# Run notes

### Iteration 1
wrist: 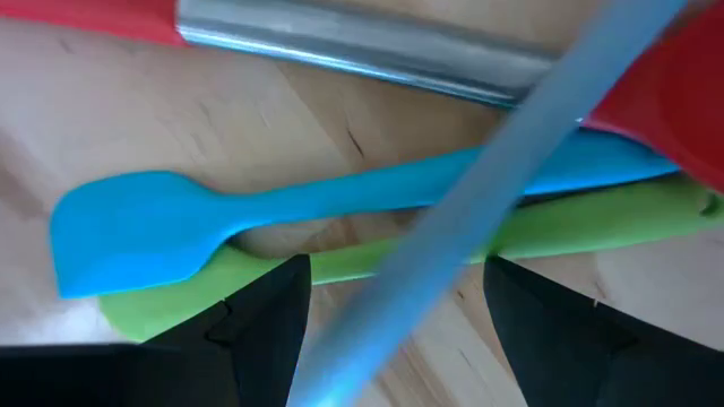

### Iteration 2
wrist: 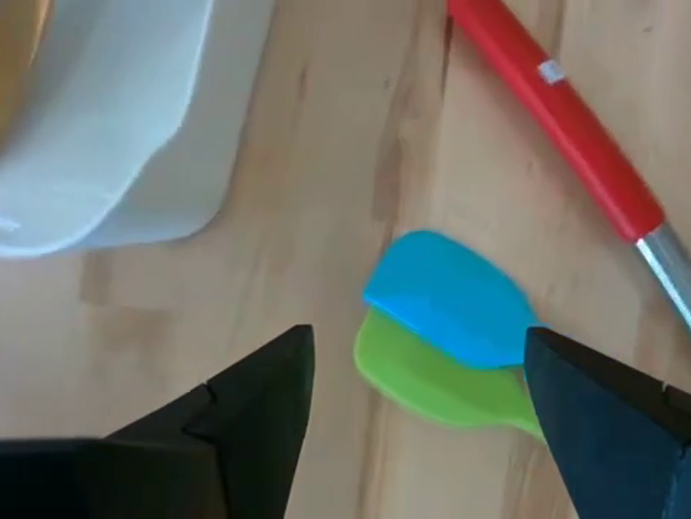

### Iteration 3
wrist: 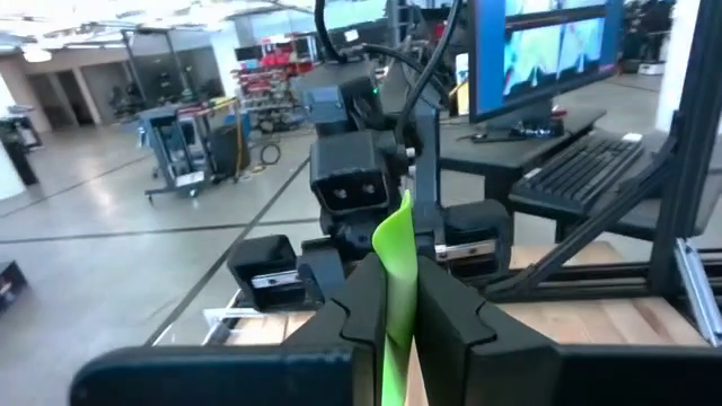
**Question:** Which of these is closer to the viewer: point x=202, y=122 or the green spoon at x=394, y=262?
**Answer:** That would be the green spoon at x=394, y=262.

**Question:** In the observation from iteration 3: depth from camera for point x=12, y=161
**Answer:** It's roughly 183.6 inches from the lens.

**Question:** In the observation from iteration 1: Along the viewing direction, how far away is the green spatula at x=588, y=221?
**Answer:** Close to 4.0 inches.

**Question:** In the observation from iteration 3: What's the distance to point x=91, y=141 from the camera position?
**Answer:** 227.2 inches from the camera.

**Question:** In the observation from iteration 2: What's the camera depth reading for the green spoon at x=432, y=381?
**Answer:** Roughly 6.8 inches.

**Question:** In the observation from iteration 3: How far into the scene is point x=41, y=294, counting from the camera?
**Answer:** 98.8 inches or so.

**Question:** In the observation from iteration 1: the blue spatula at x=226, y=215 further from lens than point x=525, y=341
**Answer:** yep

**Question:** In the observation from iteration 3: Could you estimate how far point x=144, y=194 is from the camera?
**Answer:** Point x=144, y=194 sits about 163.8 inches away.

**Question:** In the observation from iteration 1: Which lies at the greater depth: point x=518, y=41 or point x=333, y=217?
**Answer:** It's point x=333, y=217.

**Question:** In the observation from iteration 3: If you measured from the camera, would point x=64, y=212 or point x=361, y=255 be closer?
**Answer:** point x=361, y=255

